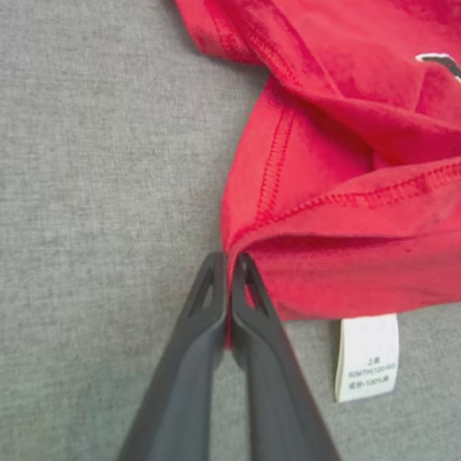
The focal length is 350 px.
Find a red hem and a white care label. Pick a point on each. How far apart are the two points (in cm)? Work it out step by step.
Red hem: at (334, 212), depth ≈ 12.2 cm
White care label: at (368, 356), depth ≈ 13.1 cm
Gap in the image plane ≈ 5.5 cm
Depth gap = 13.1 - 12.2 = 0.9 cm
Total distance = sqrt(gap in the image plane^2 + depth gap^2) = sqrt(5.5^2 + 0.9^2) = 5.6 cm
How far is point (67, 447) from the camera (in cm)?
10.0
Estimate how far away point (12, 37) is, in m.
0.130
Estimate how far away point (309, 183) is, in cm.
14.6
